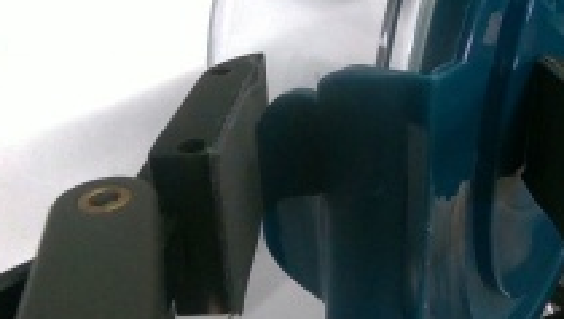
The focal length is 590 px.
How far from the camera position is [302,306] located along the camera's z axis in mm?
213

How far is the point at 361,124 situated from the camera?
0.292 ft

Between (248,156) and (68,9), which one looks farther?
(68,9)

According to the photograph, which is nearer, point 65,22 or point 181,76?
point 65,22

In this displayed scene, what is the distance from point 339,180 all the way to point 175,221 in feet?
0.088

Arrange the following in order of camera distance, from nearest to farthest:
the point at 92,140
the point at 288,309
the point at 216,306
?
the point at 216,306 → the point at 92,140 → the point at 288,309

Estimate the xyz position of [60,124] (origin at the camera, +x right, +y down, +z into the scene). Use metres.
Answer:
(-0.063, -0.011, 0.179)

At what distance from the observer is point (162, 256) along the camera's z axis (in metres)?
0.069

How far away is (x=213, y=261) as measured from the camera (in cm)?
8.4

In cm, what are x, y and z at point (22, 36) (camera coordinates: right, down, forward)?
(-7.5, -3.6, 17.9)

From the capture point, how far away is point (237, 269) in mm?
88

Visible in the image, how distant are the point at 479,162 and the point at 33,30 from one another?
5.53 inches

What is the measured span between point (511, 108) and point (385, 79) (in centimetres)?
2.9

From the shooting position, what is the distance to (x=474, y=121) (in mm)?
94

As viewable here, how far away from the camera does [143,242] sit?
7.0 cm

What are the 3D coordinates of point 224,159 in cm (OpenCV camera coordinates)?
(-0.8, 0.0, 8.3)

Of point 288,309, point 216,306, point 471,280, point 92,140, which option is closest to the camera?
point 216,306

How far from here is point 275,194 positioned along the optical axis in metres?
0.107

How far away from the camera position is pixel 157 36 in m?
0.208

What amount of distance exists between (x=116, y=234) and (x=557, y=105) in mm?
73

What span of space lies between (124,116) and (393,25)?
0.395ft

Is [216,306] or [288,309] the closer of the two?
[216,306]

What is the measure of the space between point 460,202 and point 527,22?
1.31 inches
